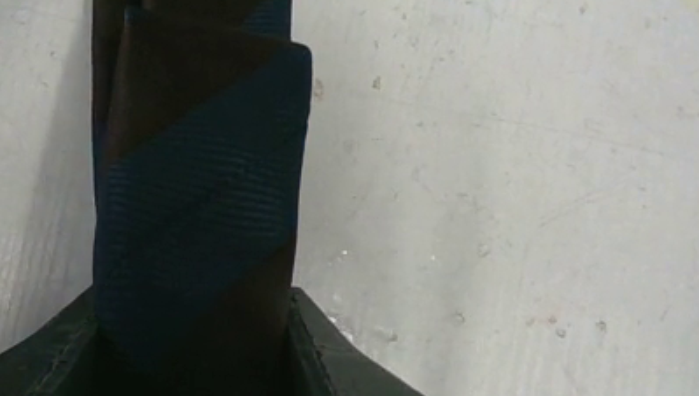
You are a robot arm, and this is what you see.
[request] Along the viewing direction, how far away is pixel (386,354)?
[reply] around 6.8 inches
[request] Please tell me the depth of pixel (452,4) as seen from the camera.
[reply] around 7.6 inches
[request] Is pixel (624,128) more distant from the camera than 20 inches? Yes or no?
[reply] no
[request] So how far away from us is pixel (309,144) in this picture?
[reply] around 6.8 inches
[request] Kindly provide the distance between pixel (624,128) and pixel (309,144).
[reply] around 3.2 inches
